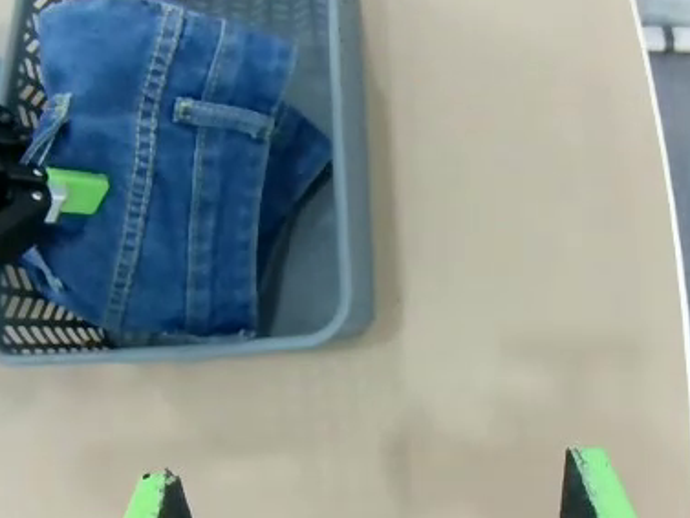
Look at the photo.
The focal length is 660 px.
Find the depth of the spot at (x=129, y=259). Answer in meters. Round it. Leave out the unit.
0.35
am i right that the spot at (x=304, y=359) is further from camera than the basket walls @ (x=339, y=127)
True or false?
true
Okay, the spot at (x=562, y=343) versus the denim @ (x=176, y=163): which one's closer to the camera?
denim @ (x=176, y=163)
